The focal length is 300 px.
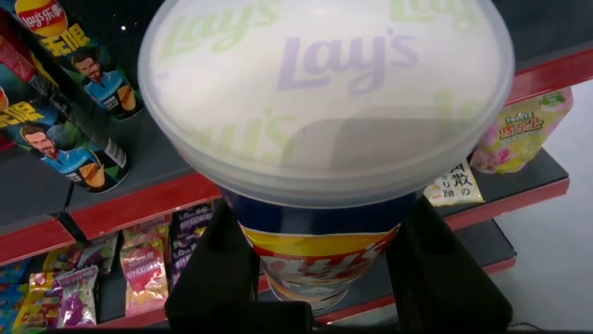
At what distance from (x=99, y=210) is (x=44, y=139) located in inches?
4.06

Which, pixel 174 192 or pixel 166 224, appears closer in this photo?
pixel 174 192

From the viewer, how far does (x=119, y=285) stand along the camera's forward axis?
0.763 meters

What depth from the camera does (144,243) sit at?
76.6 centimetres

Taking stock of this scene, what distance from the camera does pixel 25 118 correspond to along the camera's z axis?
0.282 metres

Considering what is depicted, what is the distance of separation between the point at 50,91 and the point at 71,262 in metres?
0.723

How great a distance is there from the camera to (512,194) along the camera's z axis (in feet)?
2.278

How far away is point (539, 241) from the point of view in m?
1.109

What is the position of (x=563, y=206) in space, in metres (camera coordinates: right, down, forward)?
(1.017, 0.118, 1.159)

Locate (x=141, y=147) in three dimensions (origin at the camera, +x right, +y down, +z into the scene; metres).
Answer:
(-0.211, -0.038, 0.406)

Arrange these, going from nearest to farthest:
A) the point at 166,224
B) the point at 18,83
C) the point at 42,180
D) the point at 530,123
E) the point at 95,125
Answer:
the point at 18,83 < the point at 95,125 < the point at 42,180 < the point at 530,123 < the point at 166,224

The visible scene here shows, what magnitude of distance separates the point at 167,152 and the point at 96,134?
7.8 centimetres

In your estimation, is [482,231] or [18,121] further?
[482,231]

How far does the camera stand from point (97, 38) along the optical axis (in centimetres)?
38.4

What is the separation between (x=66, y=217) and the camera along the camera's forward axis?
1.233ft

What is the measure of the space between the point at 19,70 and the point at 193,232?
573 millimetres

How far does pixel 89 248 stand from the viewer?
835mm

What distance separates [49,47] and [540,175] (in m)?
0.943

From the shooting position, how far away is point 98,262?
0.800 m

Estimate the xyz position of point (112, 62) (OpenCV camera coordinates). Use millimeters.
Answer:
(-249, -151, 401)

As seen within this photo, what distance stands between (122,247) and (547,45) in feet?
3.052

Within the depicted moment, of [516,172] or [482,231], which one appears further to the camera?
[482,231]

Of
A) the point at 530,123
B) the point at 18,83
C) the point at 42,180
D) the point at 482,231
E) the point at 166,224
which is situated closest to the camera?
the point at 18,83
